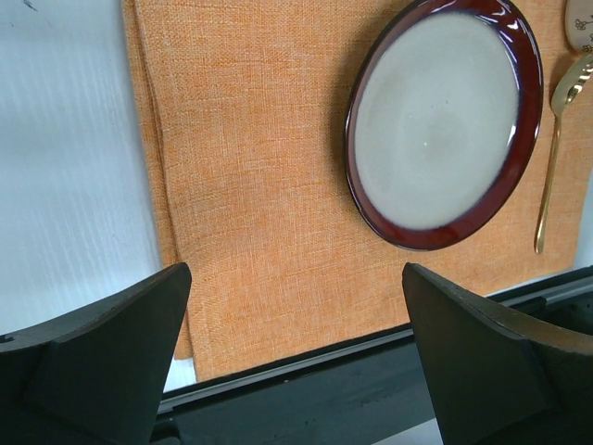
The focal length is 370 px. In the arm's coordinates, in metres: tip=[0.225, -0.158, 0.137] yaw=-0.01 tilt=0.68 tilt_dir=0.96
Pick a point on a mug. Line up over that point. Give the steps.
Mug: at (579, 34)
Where the gripper would land: (227, 202)
Offset right in the image ≈ 0.317 m
Offset up in the image ≈ 0.119 m
Image right, in the arm's axes = (cos(yaw), sin(yaw)) = (cos(-0.01), sin(-0.01)) = (1.000, -0.010)
Image up, in the arm's axes = (-sin(yaw), cos(yaw)) = (0.010, 1.000)
Move = offset right × image right + offset up × image up = 0.317 × (1.000, -0.010) + 0.119 × (0.010, 1.000) = (0.318, 0.116) m
Target = tip + move = (0.225, -0.158) + (0.318, 0.116) = (0.543, -0.042) m
Distance to move = √(0.318² + 0.116²) = 0.338 m
Lined up already (within 0.02 m)? 0.338 ≥ 0.02, so no
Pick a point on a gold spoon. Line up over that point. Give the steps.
Gold spoon: at (571, 83)
Where the gripper would land: (227, 202)
Offset right in the image ≈ 0.326 m
Offset up in the image ≈ 0.079 m
Image right, in the arm's axes = (cos(yaw), sin(yaw)) = (cos(-0.01), sin(-0.01)) = (1.000, -0.010)
Image up, in the arm's axes = (-sin(yaw), cos(yaw)) = (0.010, 1.000)
Move = offset right × image right + offset up × image up = 0.326 × (1.000, -0.010) + 0.079 × (0.010, 1.000) = (0.327, 0.076) m
Target = tip + move = (0.225, -0.158) + (0.327, 0.076) = (0.552, -0.082) m
Distance to move = √(0.327² + 0.076²) = 0.336 m
Lined up already (within 0.02 m)? 0.336 ≥ 0.02, so no
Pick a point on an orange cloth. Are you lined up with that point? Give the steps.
Orange cloth: at (250, 78)
Where the gripper would land: (227, 202)
Offset right in the image ≈ 0.021 m
Offset up in the image ≈ 0.079 m
Image right, in the arm's axes = (cos(yaw), sin(yaw)) = (cos(-0.01), sin(-0.01)) = (1.000, -0.010)
Image up, in the arm's axes = (-sin(yaw), cos(yaw)) = (0.010, 1.000)
Move = offset right × image right + offset up × image up = 0.021 × (1.000, -0.010) + 0.079 × (0.010, 1.000) = (0.022, 0.079) m
Target = tip + move = (0.225, -0.158) + (0.022, 0.079) = (0.247, -0.079) m
Distance to move = √(0.022² + 0.079²) = 0.082 m
Lined up (within 0.02 m)? 0.082 ≥ 0.02, so no
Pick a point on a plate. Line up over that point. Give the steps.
Plate: at (447, 99)
Where the gripper would land: (227, 202)
Offset right in the image ≈ 0.180 m
Offset up in the image ≈ 0.066 m
Image right, in the arm's axes = (cos(yaw), sin(yaw)) = (cos(-0.01), sin(-0.01)) = (1.000, -0.010)
Image up, in the arm's axes = (-sin(yaw), cos(yaw)) = (0.010, 1.000)
Move = offset right × image right + offset up × image up = 0.180 × (1.000, -0.010) + 0.066 × (0.010, 1.000) = (0.181, 0.064) m
Target = tip + move = (0.225, -0.158) + (0.181, 0.064) = (0.406, -0.094) m
Distance to move = √(0.181² + 0.064²) = 0.192 m
Lined up already (within 0.02 m)? 0.192 ≥ 0.02, so no
